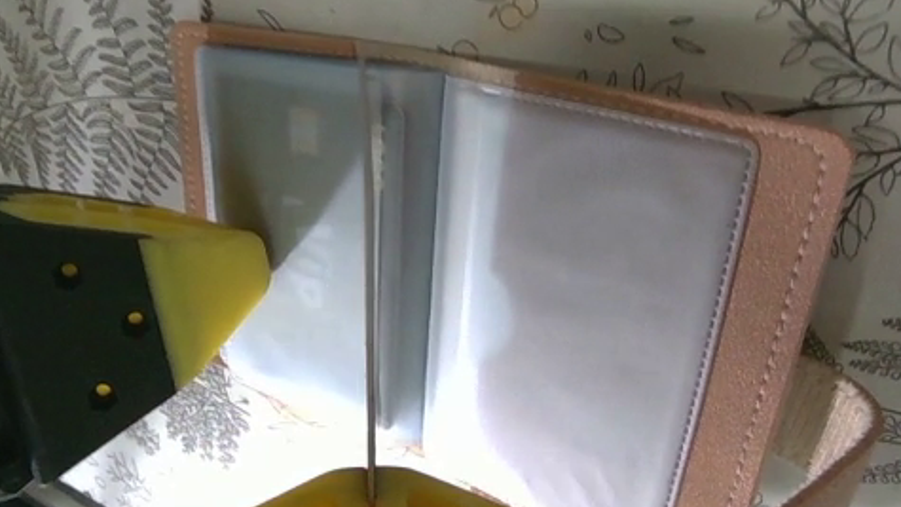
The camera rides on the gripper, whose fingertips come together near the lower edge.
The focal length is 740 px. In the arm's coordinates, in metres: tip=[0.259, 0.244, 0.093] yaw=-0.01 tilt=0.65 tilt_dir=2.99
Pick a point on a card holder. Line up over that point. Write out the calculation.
Card holder: at (598, 257)
Spot straight below the gripper: (577, 307)
Offset right in the picture ≈ 0.004 m
Offset up in the picture ≈ 0.011 m
Picture right, in the arm's axes = (cos(yaw), sin(yaw)) = (cos(-0.01), sin(-0.01)) = (1.000, -0.010)
Picture up, in the arm's axes = (-sin(yaw), cos(yaw)) = (0.010, 1.000)
Move = offset right * picture right + offset up * picture up = 0.004 * (1.000, -0.010) + 0.011 * (0.010, 1.000) = (0.004, 0.011) m
New position = tip + move = (0.259, 0.244) + (0.004, 0.011) = (0.263, 0.255) m
Length of the move = sqrt(0.004^2 + 0.011^2) = 0.012 m
Already lined up (within 0.02 m)? 0.012 < 0.02, so yes
